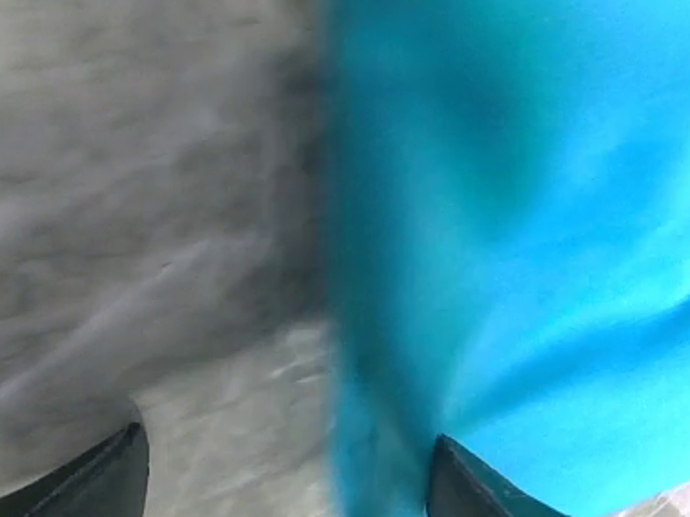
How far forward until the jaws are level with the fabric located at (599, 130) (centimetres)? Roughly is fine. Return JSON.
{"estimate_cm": 4}
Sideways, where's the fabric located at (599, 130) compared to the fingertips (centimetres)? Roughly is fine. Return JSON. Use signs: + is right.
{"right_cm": 6}
